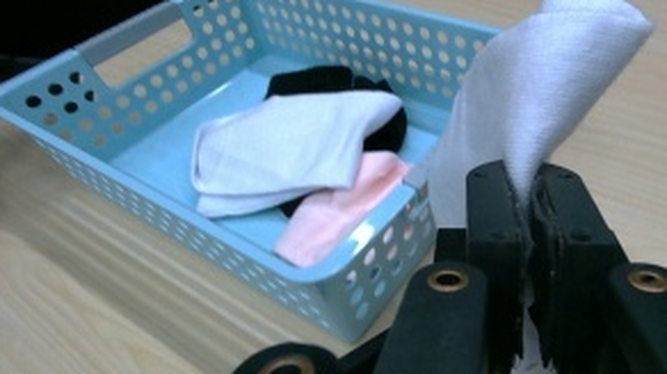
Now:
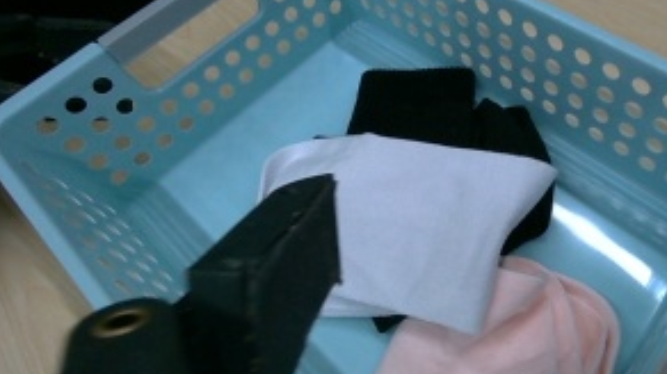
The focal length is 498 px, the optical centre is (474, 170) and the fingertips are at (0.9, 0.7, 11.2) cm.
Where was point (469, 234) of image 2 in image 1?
[342, 133]
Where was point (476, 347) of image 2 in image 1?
[352, 205]
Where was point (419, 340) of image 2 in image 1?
[313, 206]
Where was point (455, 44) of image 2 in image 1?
[336, 51]
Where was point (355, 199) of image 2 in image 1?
[266, 133]
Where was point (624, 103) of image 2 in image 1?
[455, 59]
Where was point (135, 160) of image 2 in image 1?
[94, 141]
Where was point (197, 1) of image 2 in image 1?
[149, 27]
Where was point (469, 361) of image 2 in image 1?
[347, 213]
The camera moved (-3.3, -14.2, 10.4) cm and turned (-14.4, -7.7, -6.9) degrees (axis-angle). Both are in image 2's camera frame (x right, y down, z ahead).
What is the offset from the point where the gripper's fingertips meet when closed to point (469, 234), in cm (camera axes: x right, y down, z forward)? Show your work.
In image 1: (342, 133)
Lens distortion: small
Without the rotation = (342, 133) rotated by (14.4, 7.7, 6.9) degrees = (420, -8)
Parallax in y = -8 - 234 = -242 px
Pixels from centre = -8 - 170 = -178 px
Depth = (focal length * move down - pixels from centre * move ahead) / parallax = (498 * (-14.2) - (-178) * 10.4) / (-242) = (-7071.6 - (-1851.2)) / (-242) = -5220.4 / (-242) = 21.6 cm
Right of the camera = (x - centre x) * depth / focal length = (469 - 474) * 21.6 / 498 = -0.2 cm
Down from the camera = (y - centre y) * depth / focal length = (234 - 170) * 21.6 / 498 = 2.8 cm
Offset = (right, down, depth) - fingertips = (-0.2, 2.8, 21.6) - (0.9, 0.7, 11.2) = (-1.1, 2.1, 10.4) cm
Between the fingers? no
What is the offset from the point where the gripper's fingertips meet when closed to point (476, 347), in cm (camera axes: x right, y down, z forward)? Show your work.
In image 1: (352, 205)
Lens distortion: small
Without the rotation = (352, 205) rotated by (14.4, 7.7, 6.9) degrees = (424, 69)
Parallax in y = 69 - 347 = -278 px
Pixels from centre = 69 - 170 = -101 px
Depth = (focal length * move down - pixels from centre * move ahead) / parallax = (498 * (-14.2) - (-101) * 10.4) / (-278) = (-7071.6 - (-1050.4)) / (-278) = -6021.2 / (-278) = 21.7 cm
Right of the camera = (x - centre x) * depth / focal length = (476 - 474) * 21.7 / 498 = 0.1 cm
Down from the camera = (y - centre y) * depth / focal length = (347 - 170) * 21.7 / 498 = 7.7 cm
Offset = (right, down, depth) - fingertips = (0.1, 7.7, 21.7) - (0.9, 0.7, 11.2) = (-0.8, 7.0, 10.5) cm
Between the fingers? no
